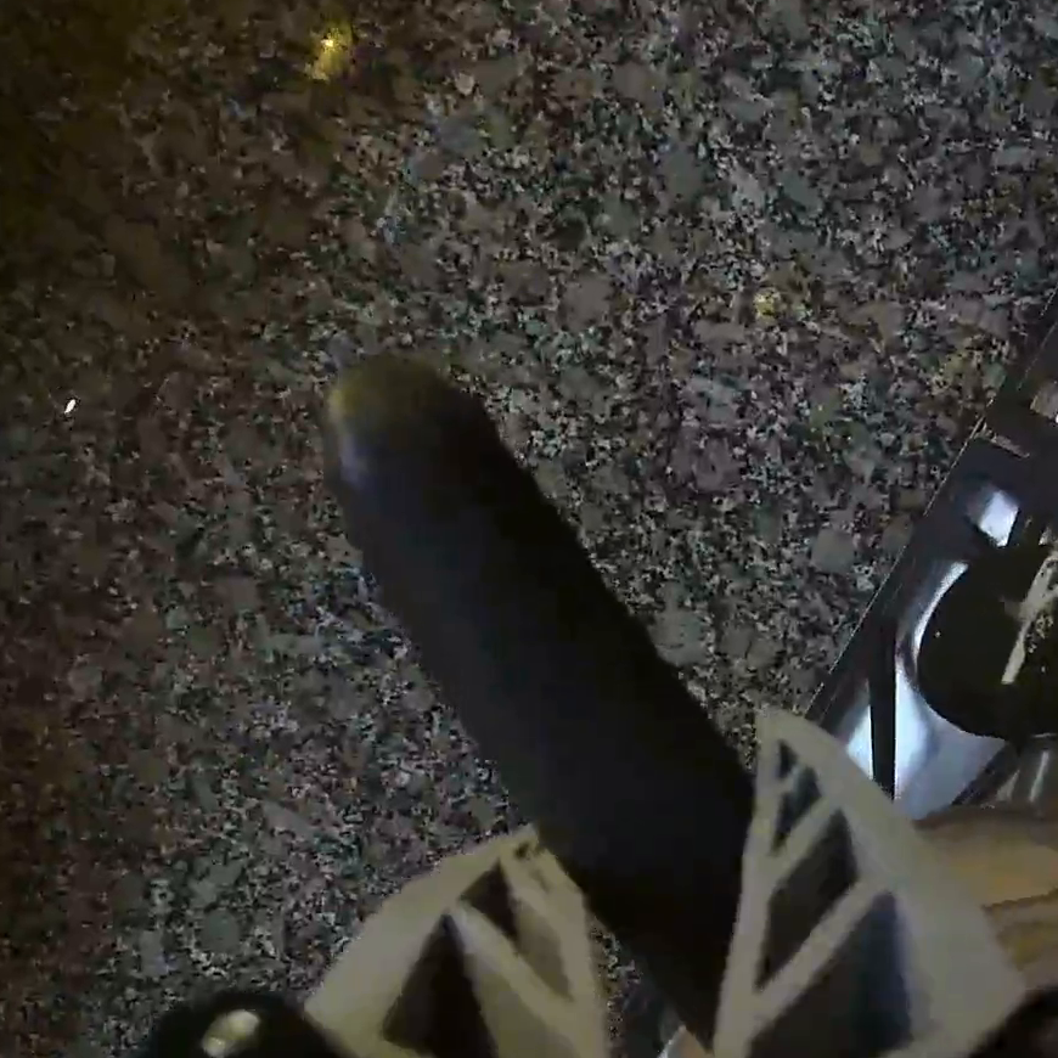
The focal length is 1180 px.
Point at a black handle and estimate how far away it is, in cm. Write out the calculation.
Location: (592, 732)
Endpoints: (476, 741), (639, 625)
Size in pixels = sqrt((639 - 476)**2 + (741 - 625)**2) = 200 px
True size ~ 1.9 cm
Depth = focal length * true size / size in pixels = 1180 * 1.9 / 200 = 11.2 cm
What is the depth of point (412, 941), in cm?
9.1
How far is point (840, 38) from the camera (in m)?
0.525
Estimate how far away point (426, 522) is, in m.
0.116
